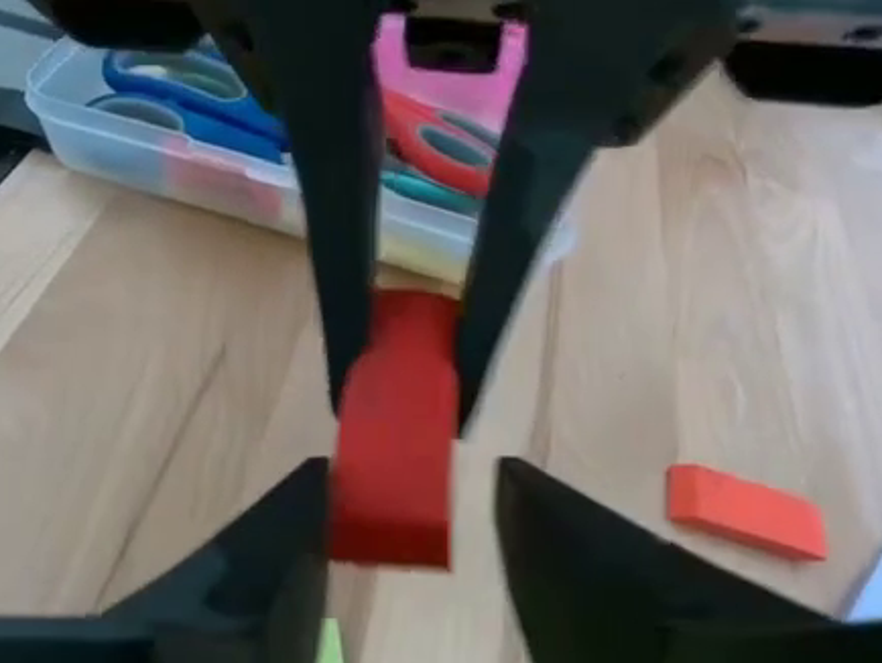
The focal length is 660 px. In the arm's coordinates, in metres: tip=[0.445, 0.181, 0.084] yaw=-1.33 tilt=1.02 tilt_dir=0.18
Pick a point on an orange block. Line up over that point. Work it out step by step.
Orange block: at (742, 509)
Spot straight below the gripper: (410, 482)
Gap right in the picture ≈ 0.129 m
Gap up in the picture ≈ 0.043 m, after correcting for the viewing angle (in raw pixels, the point is below the landing spot)
Picture right, in the arm's axes = (cos(yaw), sin(yaw)) = (cos(-1.33), sin(-1.33)) = (0.238, -0.971)
Picture up, in the arm's axes = (-sin(yaw), cos(yaw)) = (0.971, 0.238)
Move = gap right × picture right + gap up × picture up = 0.129 × (0.238, -0.971) + 0.043 × (0.971, 0.238) = (0.072, -0.115) m
New position = tip + move = (0.445, 0.181) + (0.072, -0.115) = (0.517, 0.066) m
Distance to move = √(0.072² + (-0.115)²) = 0.136 m
Already lined up (within 0.02 m)? 0.136 ≥ 0.02, so no
